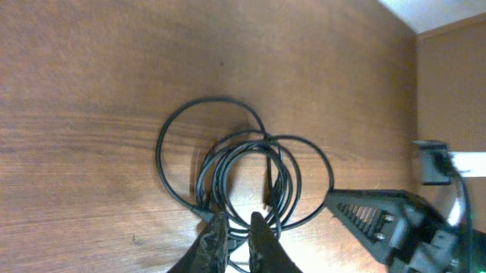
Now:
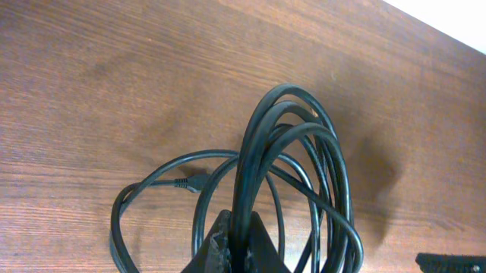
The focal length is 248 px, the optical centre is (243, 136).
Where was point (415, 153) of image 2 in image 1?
[321, 93]
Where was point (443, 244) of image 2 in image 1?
[340, 173]
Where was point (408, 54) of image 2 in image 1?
out of view
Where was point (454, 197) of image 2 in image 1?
[351, 133]
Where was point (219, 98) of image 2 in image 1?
[95, 20]
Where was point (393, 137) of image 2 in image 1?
[301, 77]
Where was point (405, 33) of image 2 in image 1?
out of view
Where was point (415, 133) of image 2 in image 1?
[321, 73]
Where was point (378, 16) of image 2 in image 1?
out of view
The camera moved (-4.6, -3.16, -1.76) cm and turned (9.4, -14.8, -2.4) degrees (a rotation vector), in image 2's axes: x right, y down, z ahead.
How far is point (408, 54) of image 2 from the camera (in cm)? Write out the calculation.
In image 1: out of view, so can't triangulate
Depth ≈ 48.6 cm
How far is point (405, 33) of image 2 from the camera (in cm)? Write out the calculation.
In image 1: out of view, so can't triangulate
Depth ≈ 49.3 cm
